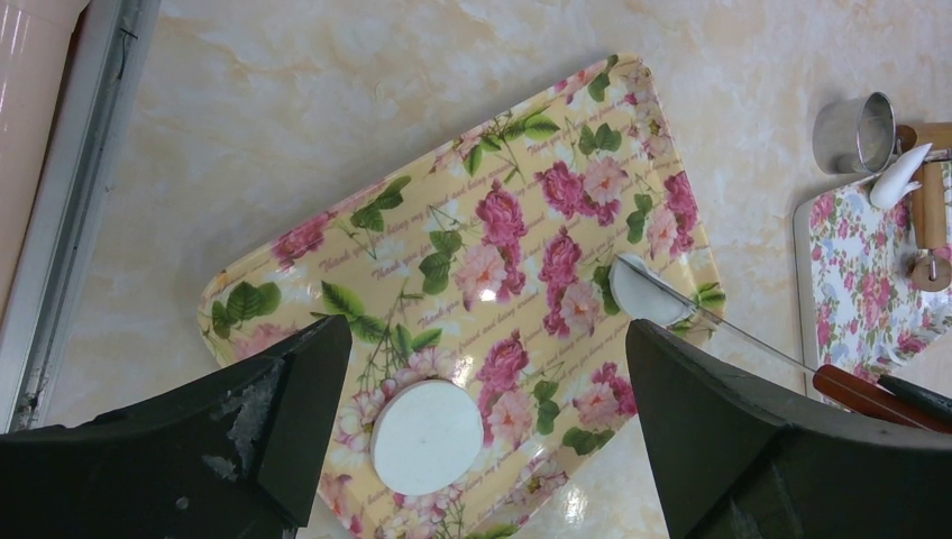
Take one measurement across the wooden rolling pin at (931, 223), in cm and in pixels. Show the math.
Actual size ~ 14.1 cm
Edge pixels: (931, 163), (931, 291)
Size in pixels = 291 - 163 = 128 px
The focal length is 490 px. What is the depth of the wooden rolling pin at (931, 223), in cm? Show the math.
Depth = focal length * actual size / size in pixels = 490 * 14.1 / 128 = 54.0 cm
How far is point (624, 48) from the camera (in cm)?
32.0
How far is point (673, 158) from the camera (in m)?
0.330
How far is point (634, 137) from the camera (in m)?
0.326
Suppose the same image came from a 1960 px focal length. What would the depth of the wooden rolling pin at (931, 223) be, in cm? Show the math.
Depth = focal length * actual size / size in pixels = 1960 * 14.1 / 128 = 215.9 cm
